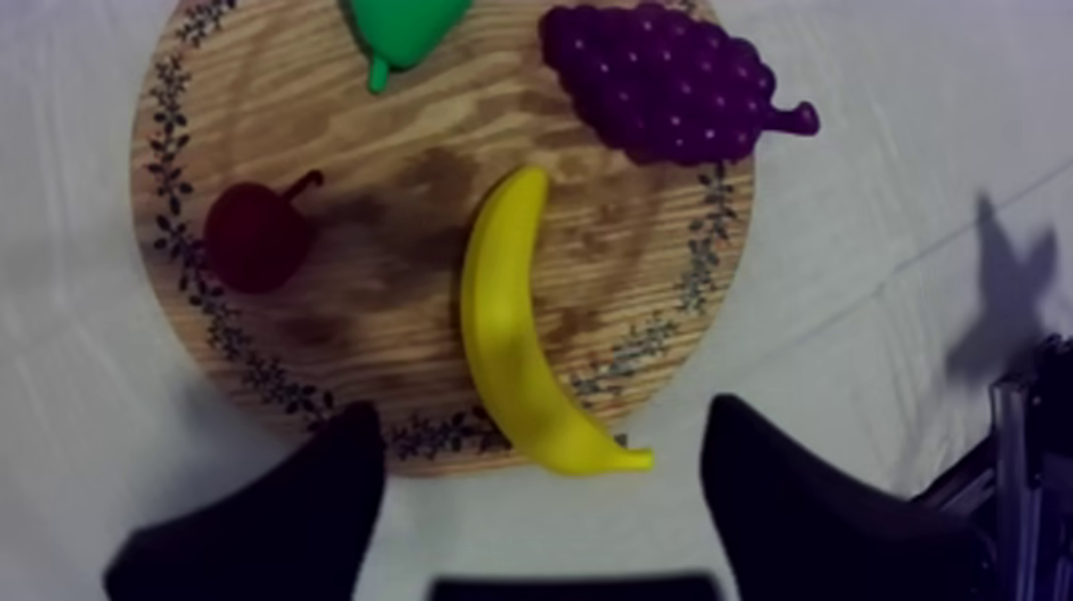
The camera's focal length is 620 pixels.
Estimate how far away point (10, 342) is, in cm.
26.5
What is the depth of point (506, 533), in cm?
32.1
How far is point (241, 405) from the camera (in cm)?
28.5
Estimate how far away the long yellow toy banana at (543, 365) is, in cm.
29.5
